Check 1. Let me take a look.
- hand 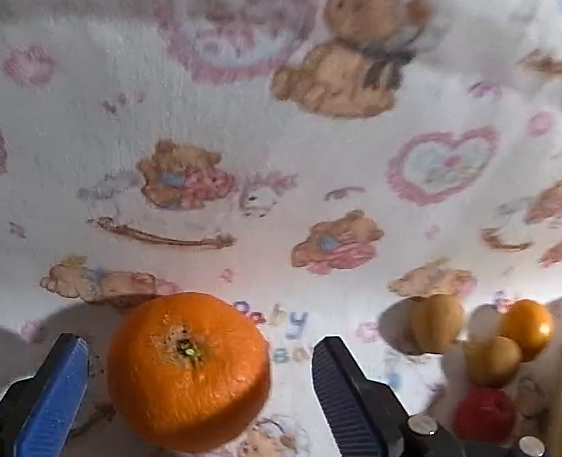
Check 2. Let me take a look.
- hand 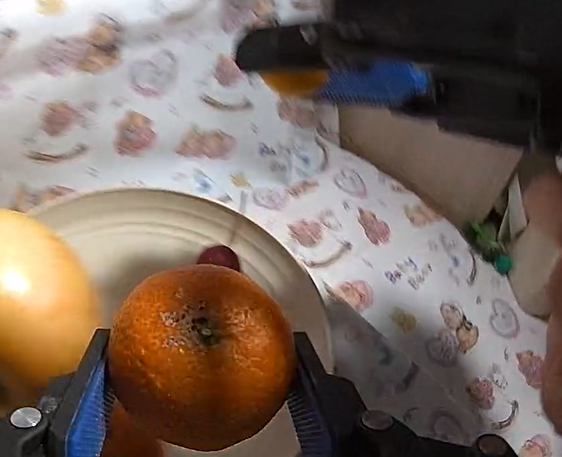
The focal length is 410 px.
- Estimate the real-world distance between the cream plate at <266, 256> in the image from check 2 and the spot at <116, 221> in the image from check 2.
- Roughly 9.4 cm
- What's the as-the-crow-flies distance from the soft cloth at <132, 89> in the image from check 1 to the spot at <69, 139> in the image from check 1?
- Roughly 2.0 cm
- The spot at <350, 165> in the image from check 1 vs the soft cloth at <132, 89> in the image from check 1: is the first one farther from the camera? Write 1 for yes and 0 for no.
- 1
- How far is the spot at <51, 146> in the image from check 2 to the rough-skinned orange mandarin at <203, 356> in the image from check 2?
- Roughly 19.7 cm
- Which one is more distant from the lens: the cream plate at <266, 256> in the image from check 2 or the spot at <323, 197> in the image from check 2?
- The spot at <323, 197> in the image from check 2
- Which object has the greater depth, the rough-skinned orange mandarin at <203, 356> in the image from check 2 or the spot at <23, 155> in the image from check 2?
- The spot at <23, 155> in the image from check 2
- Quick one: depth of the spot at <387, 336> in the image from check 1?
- Roughly 16.6 cm
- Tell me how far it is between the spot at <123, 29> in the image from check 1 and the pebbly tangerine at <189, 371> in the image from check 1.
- Roughly 8.5 cm
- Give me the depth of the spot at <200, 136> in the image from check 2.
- Roughly 30.4 cm
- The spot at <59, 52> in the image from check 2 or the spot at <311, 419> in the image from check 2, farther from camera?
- The spot at <59, 52> in the image from check 2
